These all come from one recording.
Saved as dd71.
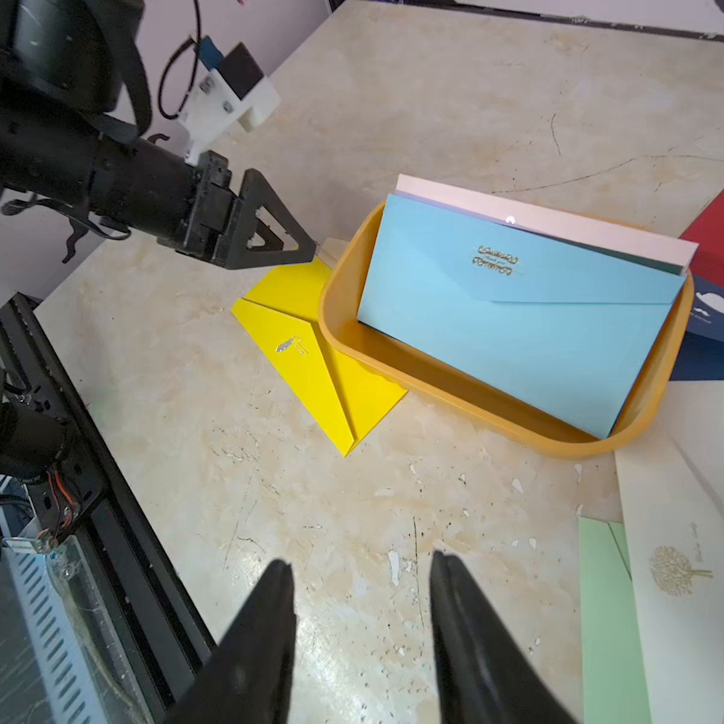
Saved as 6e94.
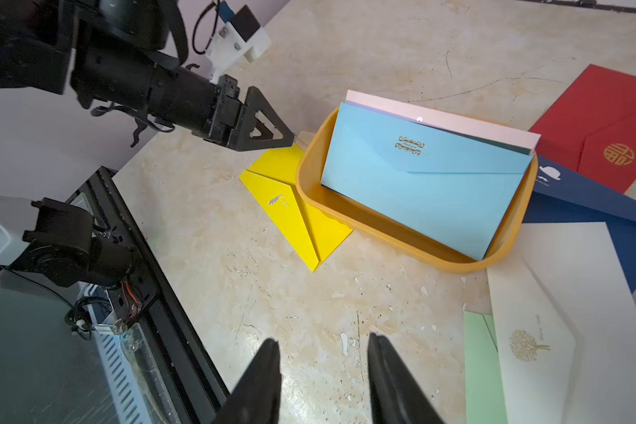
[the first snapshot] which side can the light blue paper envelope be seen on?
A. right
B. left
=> A
